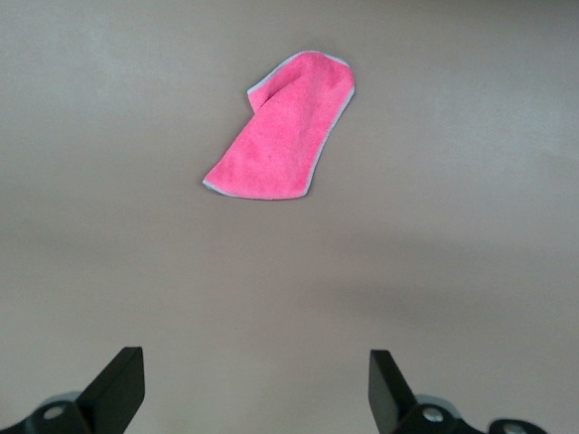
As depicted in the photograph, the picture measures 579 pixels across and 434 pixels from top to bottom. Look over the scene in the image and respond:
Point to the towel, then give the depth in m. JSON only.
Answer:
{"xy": [283, 132], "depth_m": 0.534}

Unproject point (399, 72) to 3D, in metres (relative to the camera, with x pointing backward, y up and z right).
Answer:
(-0.543, 0.205, 0.156)

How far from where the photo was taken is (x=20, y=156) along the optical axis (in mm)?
546

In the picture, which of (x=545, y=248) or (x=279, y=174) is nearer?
(x=279, y=174)

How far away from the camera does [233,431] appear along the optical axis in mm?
654

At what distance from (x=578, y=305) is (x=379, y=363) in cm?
67.2

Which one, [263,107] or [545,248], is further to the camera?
[545,248]

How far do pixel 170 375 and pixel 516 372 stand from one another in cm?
58.4

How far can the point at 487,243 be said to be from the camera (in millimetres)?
601

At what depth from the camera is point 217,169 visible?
1.813ft

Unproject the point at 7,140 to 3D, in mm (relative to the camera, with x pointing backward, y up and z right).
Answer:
(-541, 110, -404)

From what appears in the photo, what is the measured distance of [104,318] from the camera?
0.602m

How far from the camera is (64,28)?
51.3 centimetres

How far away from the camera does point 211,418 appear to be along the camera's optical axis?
2.123 feet

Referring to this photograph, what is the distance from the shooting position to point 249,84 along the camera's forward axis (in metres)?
0.541

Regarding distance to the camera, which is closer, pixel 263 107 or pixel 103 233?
pixel 263 107

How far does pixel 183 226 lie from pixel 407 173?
345 mm

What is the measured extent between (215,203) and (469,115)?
39.4cm
